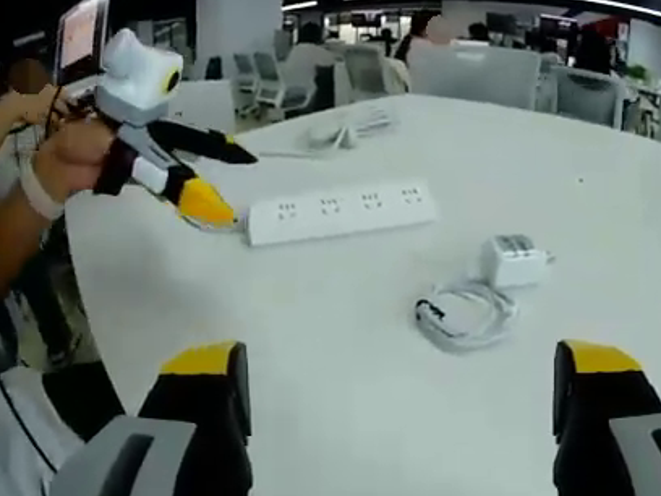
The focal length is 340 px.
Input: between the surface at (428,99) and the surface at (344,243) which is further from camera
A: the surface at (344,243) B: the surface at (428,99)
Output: B
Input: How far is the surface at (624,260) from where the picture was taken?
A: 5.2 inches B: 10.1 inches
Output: B
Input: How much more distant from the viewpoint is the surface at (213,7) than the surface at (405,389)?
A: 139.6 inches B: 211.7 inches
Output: A
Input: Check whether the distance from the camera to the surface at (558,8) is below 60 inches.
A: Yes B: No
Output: B
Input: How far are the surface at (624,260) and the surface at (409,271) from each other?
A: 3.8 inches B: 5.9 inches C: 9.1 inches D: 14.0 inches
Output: C
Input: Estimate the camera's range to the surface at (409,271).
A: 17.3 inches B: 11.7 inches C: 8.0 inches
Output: B
